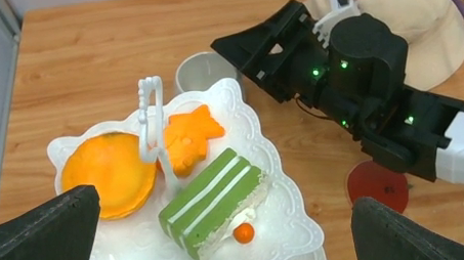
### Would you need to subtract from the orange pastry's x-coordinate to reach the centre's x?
No

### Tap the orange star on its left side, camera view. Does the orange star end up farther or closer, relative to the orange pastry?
Farther

